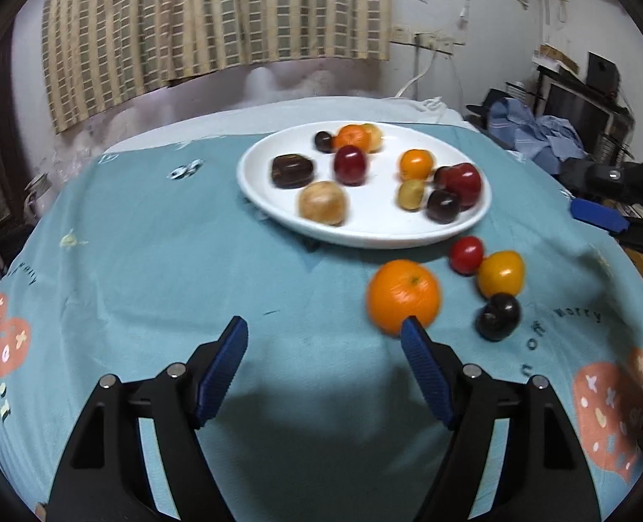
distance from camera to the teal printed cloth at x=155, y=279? 17.7 cm.
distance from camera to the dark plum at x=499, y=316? 12.9 cm.
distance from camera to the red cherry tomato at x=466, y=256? 17.0 cm.
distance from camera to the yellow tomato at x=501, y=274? 14.5 cm.
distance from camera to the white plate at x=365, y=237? 15.9 cm.
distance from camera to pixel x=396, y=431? 10.9 cm.
